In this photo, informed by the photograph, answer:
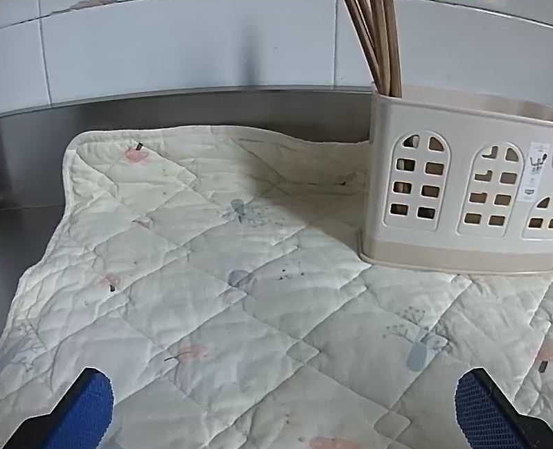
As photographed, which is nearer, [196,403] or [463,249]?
[196,403]

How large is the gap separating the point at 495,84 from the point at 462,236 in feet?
0.81

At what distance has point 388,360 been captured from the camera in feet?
0.86

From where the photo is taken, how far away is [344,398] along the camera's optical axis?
23.6 cm

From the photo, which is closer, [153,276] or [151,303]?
[151,303]

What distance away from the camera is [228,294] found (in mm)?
322

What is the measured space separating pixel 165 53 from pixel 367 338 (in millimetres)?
356

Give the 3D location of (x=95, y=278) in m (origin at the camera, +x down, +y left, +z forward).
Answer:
(0.044, 0.153, 0.337)

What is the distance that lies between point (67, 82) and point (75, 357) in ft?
1.08

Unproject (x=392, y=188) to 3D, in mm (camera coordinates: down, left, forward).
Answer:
(-29, -90, 325)

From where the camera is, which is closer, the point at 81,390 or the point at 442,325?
the point at 81,390

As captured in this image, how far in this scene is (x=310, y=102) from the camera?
1.448 feet

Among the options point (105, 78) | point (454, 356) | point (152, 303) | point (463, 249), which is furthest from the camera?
point (105, 78)

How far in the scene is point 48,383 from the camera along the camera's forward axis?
23.9 centimetres

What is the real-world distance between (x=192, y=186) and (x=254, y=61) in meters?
0.15

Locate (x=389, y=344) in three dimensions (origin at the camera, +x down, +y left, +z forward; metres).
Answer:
(0.080, -0.077, 0.274)

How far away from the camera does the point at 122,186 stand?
454 mm

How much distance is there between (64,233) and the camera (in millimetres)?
403

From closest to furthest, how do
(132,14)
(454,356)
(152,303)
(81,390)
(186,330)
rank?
(81,390), (454,356), (186,330), (152,303), (132,14)

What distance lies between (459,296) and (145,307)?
0.801ft

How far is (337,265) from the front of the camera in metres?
0.35

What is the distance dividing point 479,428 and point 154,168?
1.382 ft

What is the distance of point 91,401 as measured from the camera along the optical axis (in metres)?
0.09
